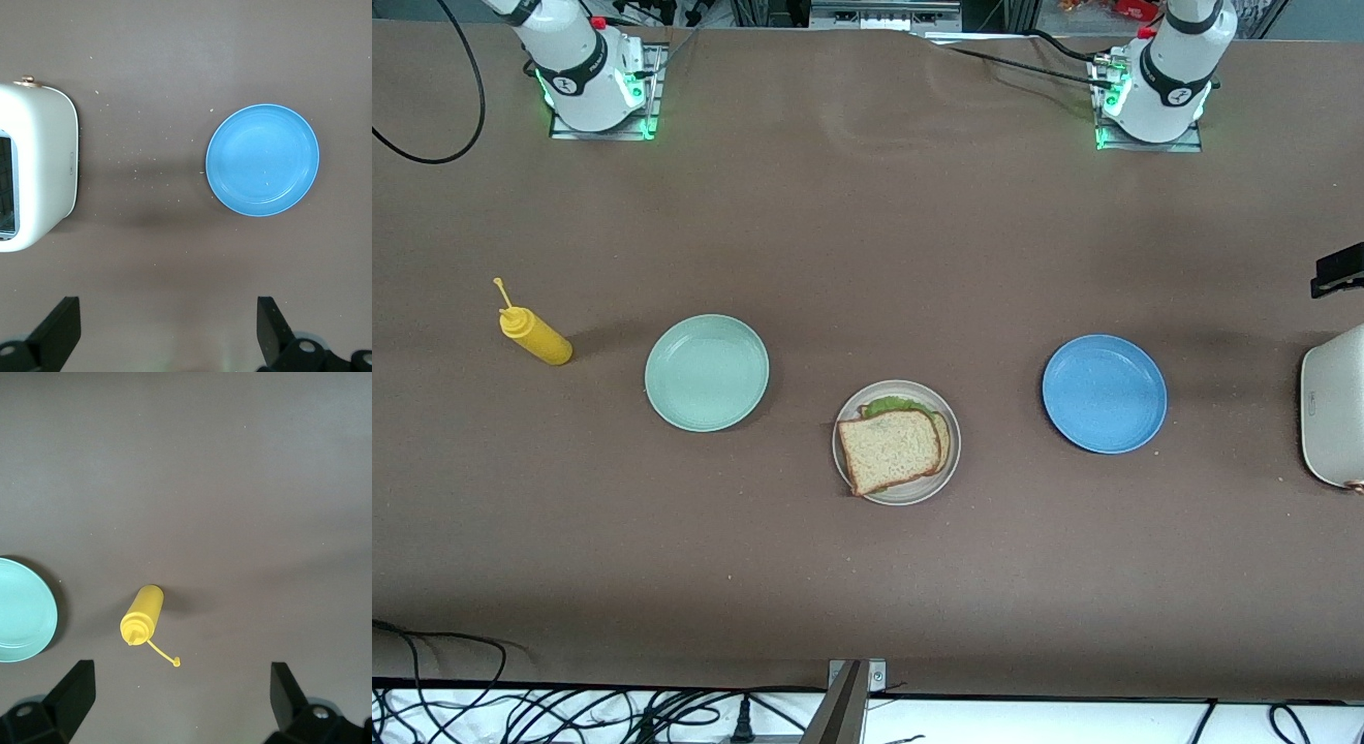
**Forward gap along the tool axis between gripper tips and the yellow squeeze bottle at (142, 614)? [millimetres] Format: JSON**
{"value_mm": 252}

**Give me the side offset to the yellow squeeze bottle at (142, 614), measured from the fingertips. [millimetres] Format: JSON Use signs: + is left.**
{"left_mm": 73}

